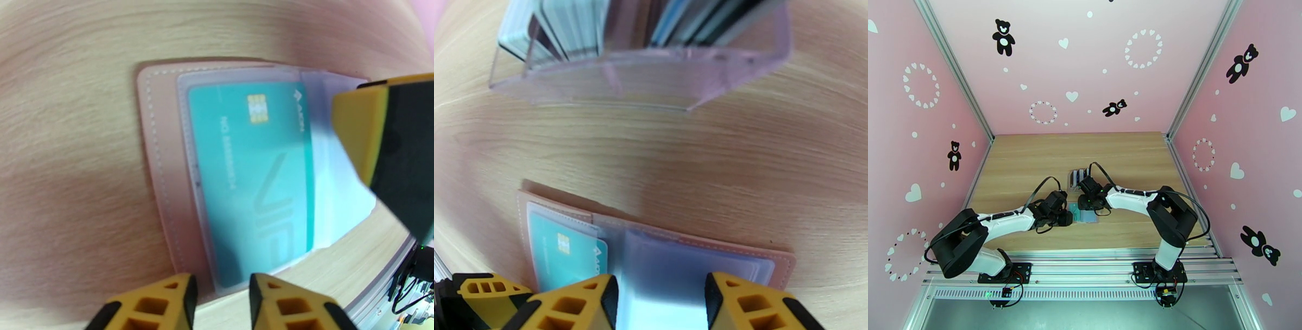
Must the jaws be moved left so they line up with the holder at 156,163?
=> Yes
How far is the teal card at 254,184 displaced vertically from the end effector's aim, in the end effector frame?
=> 3.5 centimetres up
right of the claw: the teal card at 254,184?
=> Yes
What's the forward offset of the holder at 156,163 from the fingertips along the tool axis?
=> 1.7 centimetres
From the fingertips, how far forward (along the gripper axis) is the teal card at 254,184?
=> 2.4 centimetres
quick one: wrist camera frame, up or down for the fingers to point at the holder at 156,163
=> Up
